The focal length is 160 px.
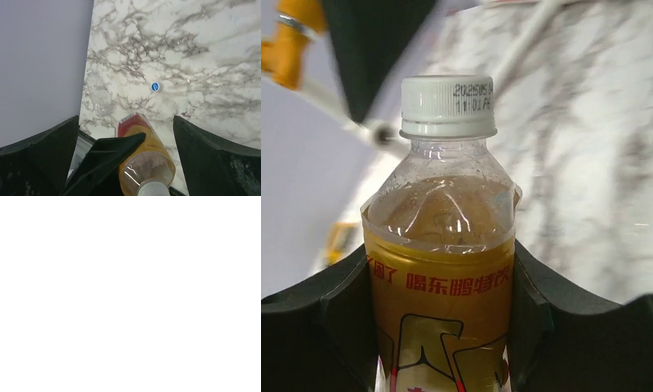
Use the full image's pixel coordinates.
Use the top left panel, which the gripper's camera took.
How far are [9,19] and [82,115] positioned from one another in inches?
18.23

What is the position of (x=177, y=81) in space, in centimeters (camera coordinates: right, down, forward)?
(12.8, -4.8, 44.3)

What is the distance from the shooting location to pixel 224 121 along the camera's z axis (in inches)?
14.30

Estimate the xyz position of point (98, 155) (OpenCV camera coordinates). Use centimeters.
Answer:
(-4.4, 7.5, 21.3)

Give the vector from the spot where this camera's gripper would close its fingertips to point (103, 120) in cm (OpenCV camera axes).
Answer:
(-11.2, 6.9, 51.4)

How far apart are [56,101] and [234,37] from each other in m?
0.705

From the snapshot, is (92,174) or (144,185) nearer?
(144,185)

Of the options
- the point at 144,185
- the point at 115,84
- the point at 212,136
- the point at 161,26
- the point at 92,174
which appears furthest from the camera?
the point at 115,84

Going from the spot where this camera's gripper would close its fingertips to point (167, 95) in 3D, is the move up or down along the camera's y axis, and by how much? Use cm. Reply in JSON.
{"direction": "up", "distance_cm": 2.8}

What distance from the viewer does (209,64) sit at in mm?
388

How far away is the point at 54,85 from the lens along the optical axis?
2.341ft

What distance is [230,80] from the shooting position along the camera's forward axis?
0.358m

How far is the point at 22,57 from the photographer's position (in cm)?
61.1

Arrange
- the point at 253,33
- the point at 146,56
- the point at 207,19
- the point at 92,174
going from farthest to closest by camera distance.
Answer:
the point at 146,56 → the point at 207,19 → the point at 253,33 → the point at 92,174

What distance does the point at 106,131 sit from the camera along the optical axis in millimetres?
647

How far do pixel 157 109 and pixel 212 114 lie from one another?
6.11 inches

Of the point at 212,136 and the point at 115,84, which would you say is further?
the point at 115,84

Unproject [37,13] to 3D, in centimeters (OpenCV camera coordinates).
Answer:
(-37.2, -33.6, 62.1)

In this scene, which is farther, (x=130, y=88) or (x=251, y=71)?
(x=130, y=88)

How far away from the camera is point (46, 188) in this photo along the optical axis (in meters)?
0.092

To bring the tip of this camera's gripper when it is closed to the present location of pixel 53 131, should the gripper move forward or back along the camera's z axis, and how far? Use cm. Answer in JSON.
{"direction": "back", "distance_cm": 4.4}

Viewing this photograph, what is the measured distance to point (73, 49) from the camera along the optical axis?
0.745m

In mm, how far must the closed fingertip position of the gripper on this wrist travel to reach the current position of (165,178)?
82

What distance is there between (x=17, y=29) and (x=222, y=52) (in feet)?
2.252

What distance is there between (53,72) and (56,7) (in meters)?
0.271

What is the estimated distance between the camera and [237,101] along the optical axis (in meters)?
0.347

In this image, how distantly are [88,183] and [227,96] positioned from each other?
1.111 ft
